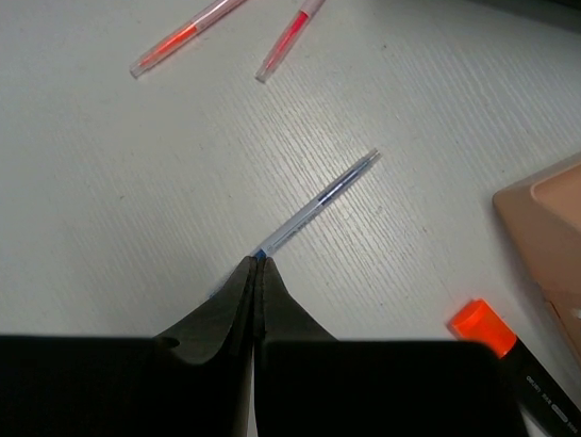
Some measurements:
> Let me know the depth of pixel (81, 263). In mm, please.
Seen from the camera, pixel (81, 263) lies at a depth of 269 mm.
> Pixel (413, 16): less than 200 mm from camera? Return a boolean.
False
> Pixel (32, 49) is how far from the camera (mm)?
Pixel (32, 49) has a depth from the camera of 279 mm.
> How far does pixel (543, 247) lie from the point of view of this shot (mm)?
From where the picture was taken, pixel (543, 247) is about 253 mm away.
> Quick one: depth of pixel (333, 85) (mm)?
Pixel (333, 85) lies at roughly 286 mm from the camera.
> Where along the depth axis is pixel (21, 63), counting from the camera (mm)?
The distance between the lens and pixel (21, 63) is 278 mm.
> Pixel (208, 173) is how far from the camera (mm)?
The distance from the camera to pixel (208, 173) is 277 mm.
